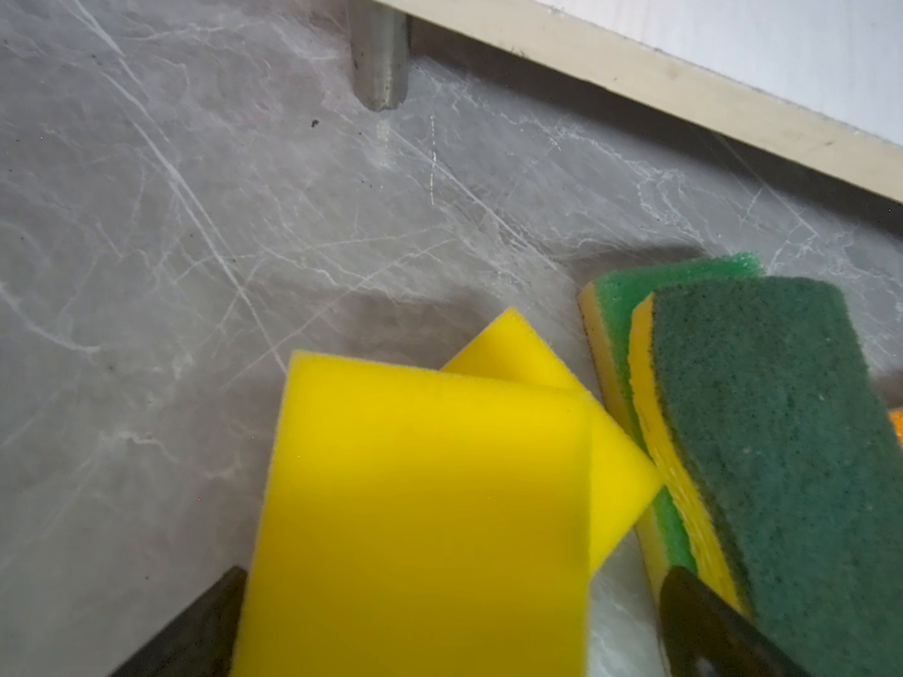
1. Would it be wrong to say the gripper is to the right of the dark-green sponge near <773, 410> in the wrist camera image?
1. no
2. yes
2
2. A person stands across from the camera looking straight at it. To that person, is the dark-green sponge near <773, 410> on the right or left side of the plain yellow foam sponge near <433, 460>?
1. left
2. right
1
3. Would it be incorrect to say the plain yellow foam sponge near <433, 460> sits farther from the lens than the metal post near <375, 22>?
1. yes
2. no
1
